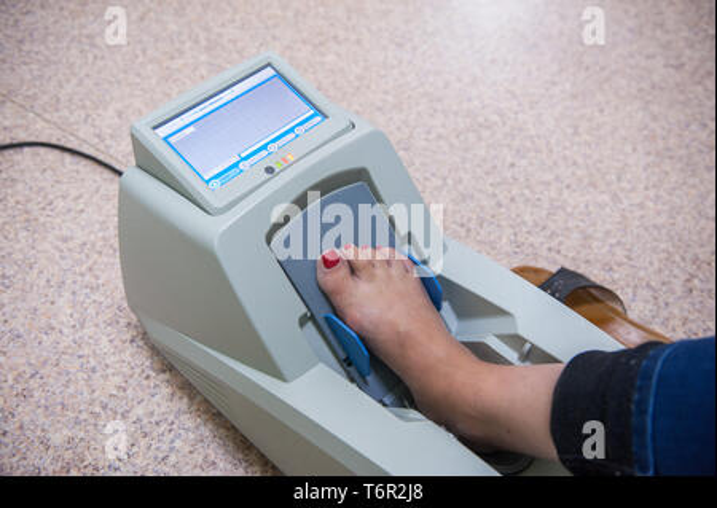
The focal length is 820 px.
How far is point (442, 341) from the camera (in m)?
0.894
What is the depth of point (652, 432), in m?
0.706
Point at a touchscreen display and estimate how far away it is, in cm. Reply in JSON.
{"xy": [239, 126], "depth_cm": 85.1}
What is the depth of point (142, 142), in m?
0.823
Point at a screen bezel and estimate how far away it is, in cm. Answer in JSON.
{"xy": [247, 179], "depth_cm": 82.7}
